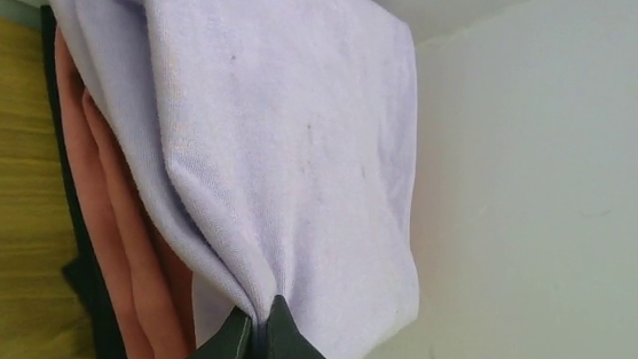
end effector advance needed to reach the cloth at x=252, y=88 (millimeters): 82
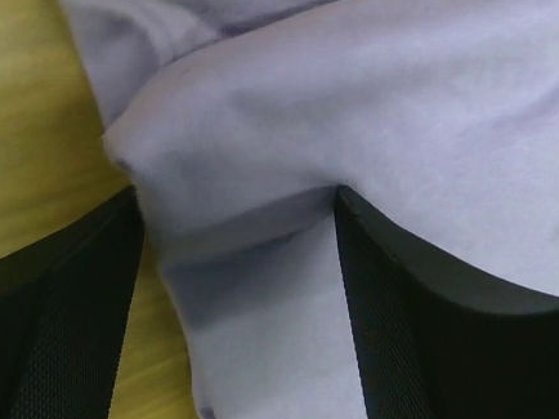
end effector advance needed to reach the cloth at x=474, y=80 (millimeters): 39
